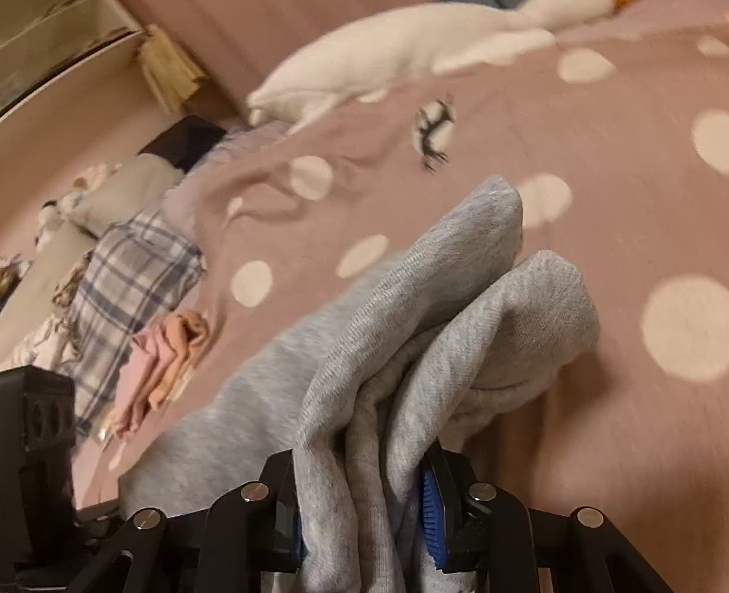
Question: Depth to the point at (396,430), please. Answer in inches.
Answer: 3.5 in

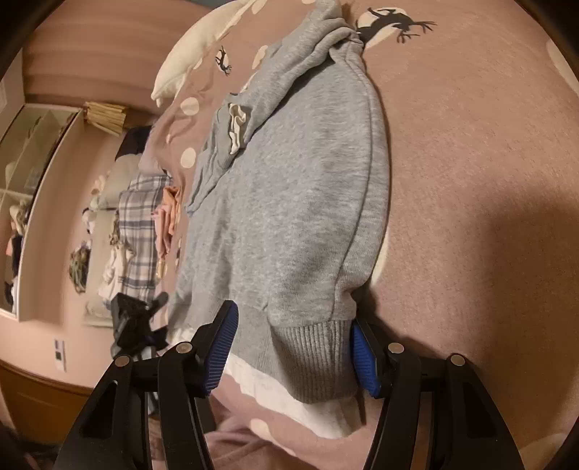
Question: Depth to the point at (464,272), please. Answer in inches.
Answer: 2.6 in

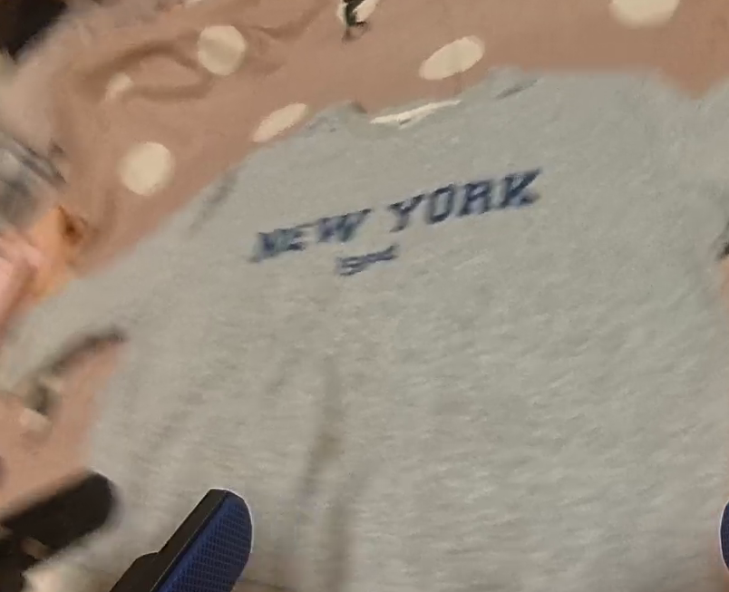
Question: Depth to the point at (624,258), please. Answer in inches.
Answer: 10.2 in

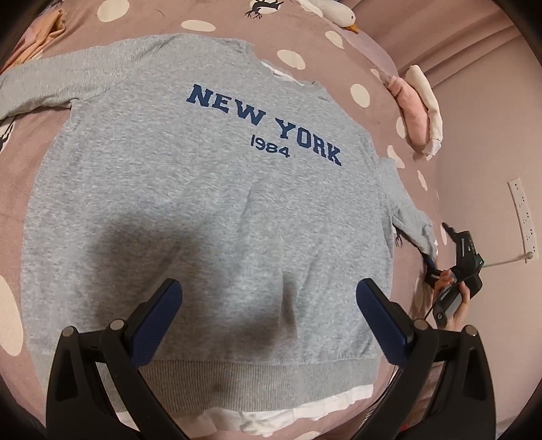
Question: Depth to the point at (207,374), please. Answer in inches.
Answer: 4.4 in

